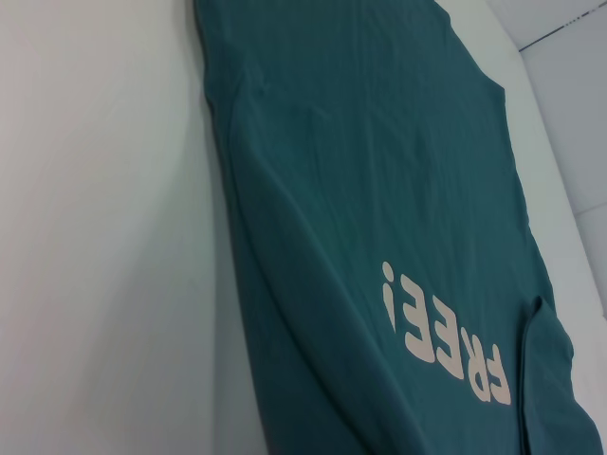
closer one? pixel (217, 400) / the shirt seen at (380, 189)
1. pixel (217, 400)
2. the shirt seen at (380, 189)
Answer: 1
